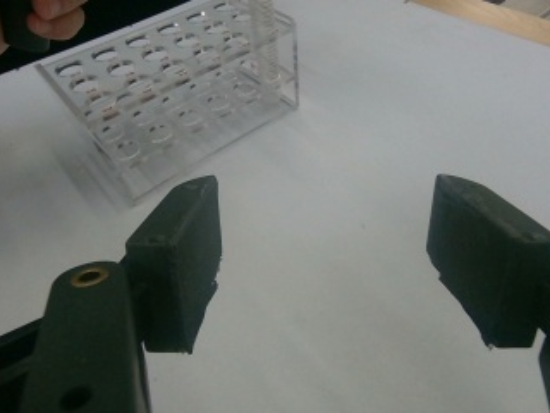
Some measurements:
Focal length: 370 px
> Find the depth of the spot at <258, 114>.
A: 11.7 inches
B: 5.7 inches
A: 11.7 inches
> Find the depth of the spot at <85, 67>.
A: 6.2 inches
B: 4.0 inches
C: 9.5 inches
C: 9.5 inches
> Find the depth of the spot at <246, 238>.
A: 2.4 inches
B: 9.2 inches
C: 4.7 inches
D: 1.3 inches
B: 9.2 inches
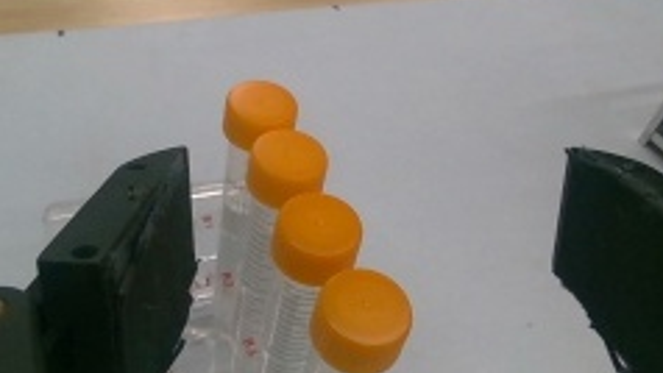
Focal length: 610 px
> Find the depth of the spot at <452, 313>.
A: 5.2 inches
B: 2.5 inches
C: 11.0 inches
C: 11.0 inches
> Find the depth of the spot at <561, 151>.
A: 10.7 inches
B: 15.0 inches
B: 15.0 inches
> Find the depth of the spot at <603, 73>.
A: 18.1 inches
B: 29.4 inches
A: 18.1 inches
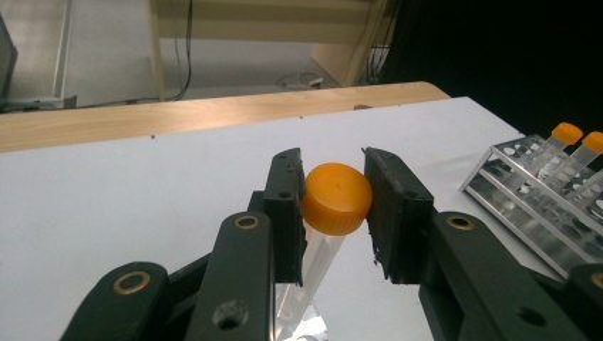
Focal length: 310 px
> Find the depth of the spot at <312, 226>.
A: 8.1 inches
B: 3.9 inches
B: 3.9 inches
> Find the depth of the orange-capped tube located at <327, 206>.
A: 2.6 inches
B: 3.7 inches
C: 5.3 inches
B: 3.7 inches
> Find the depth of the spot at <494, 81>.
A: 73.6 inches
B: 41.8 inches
B: 41.8 inches
